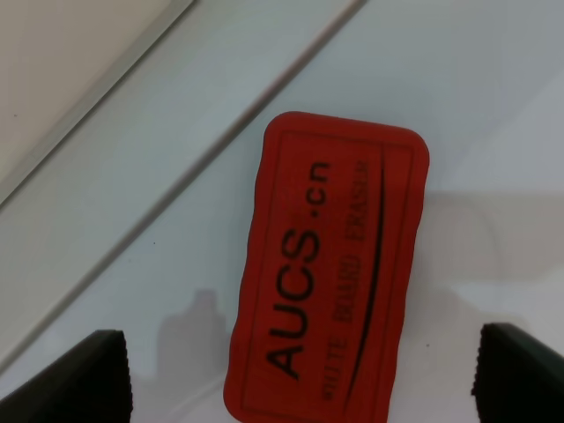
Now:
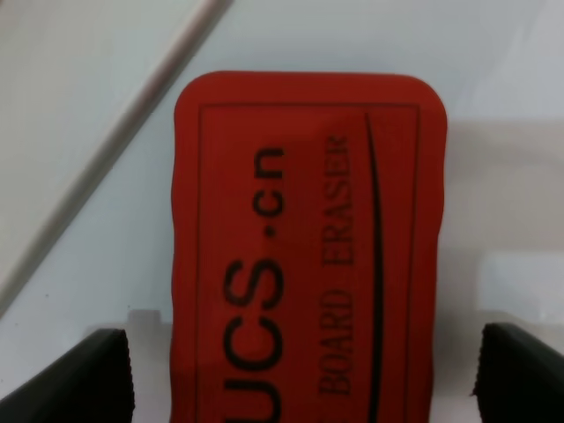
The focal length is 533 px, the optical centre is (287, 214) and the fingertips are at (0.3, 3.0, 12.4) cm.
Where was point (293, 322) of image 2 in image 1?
[322, 272]
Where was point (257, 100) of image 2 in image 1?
[317, 132]
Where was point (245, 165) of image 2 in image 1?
[304, 170]
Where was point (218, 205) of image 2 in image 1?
[284, 193]
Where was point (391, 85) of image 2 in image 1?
[398, 133]
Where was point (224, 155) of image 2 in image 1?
[292, 163]
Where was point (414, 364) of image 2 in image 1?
[393, 308]
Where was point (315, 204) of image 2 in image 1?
[345, 200]
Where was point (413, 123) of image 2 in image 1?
[409, 158]
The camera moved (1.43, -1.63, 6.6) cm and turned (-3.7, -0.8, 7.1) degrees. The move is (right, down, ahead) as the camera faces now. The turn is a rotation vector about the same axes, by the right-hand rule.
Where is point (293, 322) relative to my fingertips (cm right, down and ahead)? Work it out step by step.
Same point in image 1: (322, 272)
Lens distortion: small
Without the rotation = (322, 272) rotated by (3.7, 0.8, -7.1) degrees = (334, 232)
Parallax in y = 232 - 322 = -90 px
Pixels from centre = 232 - 214 = 18 px
Depth = (focal length * move down - pixels from centre * move ahead) / parallax = (533 * (-1.63) - 18 * 6.6) / (-90) = (-868.79 - 118.8) / (-90) = -987.59 / (-90) = 11.0 cm
Right of the camera = (x - centre x) * depth / focal length = (293 - 287) * 11.0 / 533 = 0.1 cm
Down from the camera = (y - centre y) * depth / focal length = (322 - 214) * 11.0 / 533 = 2.2 cm
Offset = (right, down, depth) - fingertips = (0.1, 2.2, 11.0) - (0.3, 3.0, 12.4) = (-0.2, -0.8, -1.4) cm
If I closed now, would that point be between the fingertips? maybe
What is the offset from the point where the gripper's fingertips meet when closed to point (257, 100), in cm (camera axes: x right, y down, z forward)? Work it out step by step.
Same point in image 1: (317, 132)
Lens distortion: small
Without the rotation = (317, 132) rotated by (3.7, 0.8, -7.1) degrees = (312, 93)
Parallax in x = 312 - 257 = 55 px
Pixels from centre = 312 - 287 = 25 px
Depth = (focal length * move right - pixels from centre * move ahead) / parallax = (533 * 1.43 - 25 * 6.6) / 55 = (762.19 - 165) / 55 = 597.19 / 55 = 10.9 cm
Right of the camera = (x - centre x) * depth / focal length = (257 - 287) * 10.9 / 533 = -0.6 cm
Down from the camera = (y - centre y) * depth / focal length = (100 - 214) * 10.9 / 533 = -2.3 cm
Offset = (right, down, depth) - fingertips = (-0.6, -2.3, 10.9) - (0.3, 3.0, 12.4) = (-0.9, -5.3, -1.5) cm
If I closed now, would that point be between the fingertips? no
